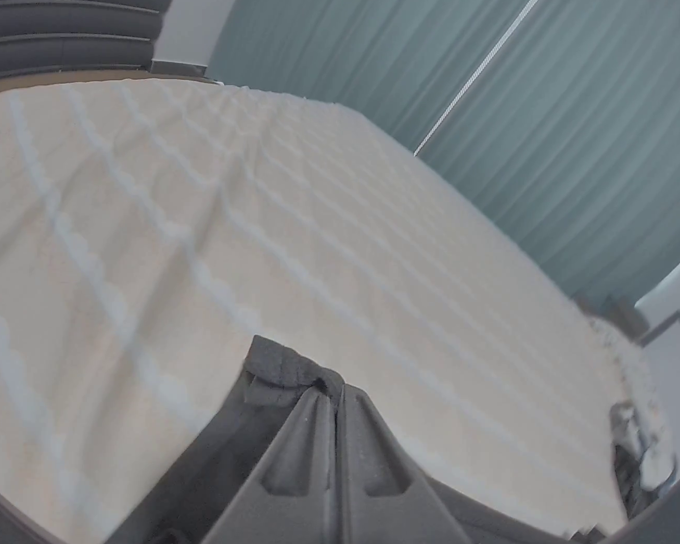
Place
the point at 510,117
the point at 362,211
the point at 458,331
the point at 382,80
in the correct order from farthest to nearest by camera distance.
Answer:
the point at 382,80 > the point at 510,117 > the point at 362,211 > the point at 458,331

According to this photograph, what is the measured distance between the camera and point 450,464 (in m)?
0.205

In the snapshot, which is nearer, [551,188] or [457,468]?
[457,468]

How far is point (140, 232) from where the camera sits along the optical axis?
0.619ft

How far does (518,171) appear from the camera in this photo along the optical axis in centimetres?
119.4

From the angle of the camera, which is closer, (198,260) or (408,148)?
(198,260)

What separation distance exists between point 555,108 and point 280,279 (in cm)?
155.5

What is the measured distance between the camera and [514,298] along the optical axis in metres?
0.571

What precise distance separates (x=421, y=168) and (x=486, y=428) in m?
0.919

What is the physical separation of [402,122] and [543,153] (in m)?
0.765

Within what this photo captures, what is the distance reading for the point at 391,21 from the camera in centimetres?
107.0

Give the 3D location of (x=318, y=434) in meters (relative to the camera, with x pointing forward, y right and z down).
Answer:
(0.065, -0.006, 0.043)

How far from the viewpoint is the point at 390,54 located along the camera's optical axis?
1164 mm

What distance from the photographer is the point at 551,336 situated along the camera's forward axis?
0.561m

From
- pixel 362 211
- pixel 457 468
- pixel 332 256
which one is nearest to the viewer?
pixel 457 468

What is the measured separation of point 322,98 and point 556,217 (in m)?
1.520

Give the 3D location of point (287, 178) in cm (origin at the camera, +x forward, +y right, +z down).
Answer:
(37.1, -7.6, -13.4)

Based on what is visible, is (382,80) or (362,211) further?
(382,80)

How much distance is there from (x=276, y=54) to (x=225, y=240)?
1.858m

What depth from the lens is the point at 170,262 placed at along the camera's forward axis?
0.176 m

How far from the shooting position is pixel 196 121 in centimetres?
34.7

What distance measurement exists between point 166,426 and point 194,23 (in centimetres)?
247.8

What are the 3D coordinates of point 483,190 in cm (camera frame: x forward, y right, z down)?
(131.7, 77.9, -43.2)
